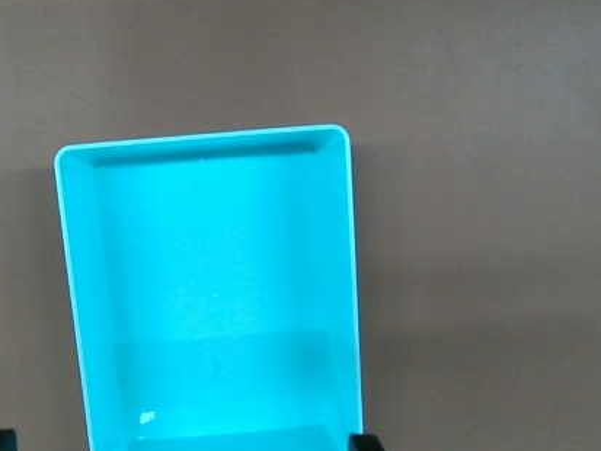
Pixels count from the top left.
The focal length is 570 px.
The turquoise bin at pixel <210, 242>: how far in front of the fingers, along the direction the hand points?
Roughly 40.6 centimetres.
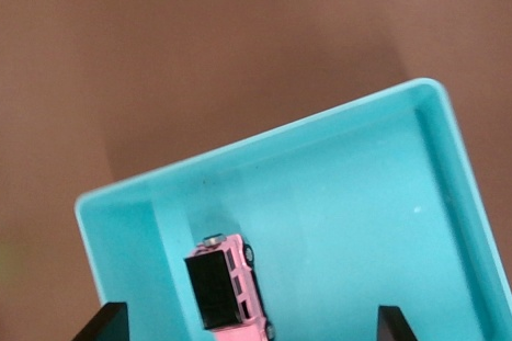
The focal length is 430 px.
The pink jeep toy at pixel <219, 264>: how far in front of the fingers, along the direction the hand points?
Roughly 21.5 centimetres.
